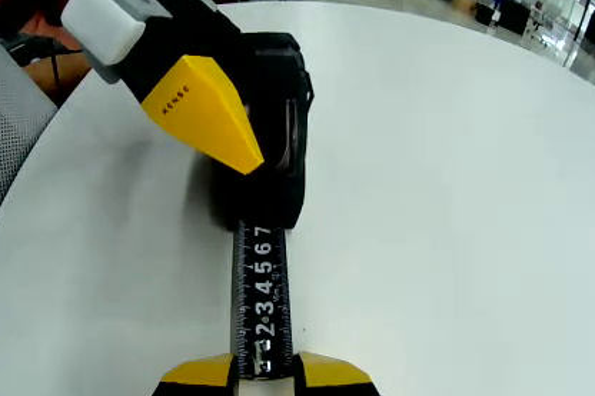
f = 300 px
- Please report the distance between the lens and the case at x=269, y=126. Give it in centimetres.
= 12
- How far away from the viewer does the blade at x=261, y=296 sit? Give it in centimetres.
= 13
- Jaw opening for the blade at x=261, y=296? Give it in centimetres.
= 2
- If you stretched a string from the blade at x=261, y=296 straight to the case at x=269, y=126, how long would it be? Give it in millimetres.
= 71
